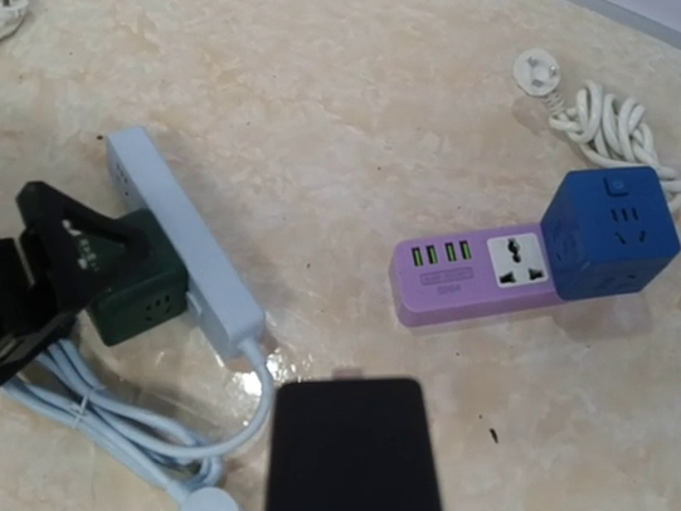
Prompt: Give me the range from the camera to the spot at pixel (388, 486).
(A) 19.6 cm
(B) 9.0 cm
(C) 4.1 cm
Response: B

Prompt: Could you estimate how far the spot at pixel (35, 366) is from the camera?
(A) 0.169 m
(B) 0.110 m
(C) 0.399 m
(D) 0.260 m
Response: C

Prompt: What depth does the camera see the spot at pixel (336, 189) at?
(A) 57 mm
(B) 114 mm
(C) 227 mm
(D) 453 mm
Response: D

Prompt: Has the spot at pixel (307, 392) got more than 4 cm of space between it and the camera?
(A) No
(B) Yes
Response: B

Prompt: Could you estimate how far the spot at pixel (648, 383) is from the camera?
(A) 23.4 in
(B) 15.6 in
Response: B

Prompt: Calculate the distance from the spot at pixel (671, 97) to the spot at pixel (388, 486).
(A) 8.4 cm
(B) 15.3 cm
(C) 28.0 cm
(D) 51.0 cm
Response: D

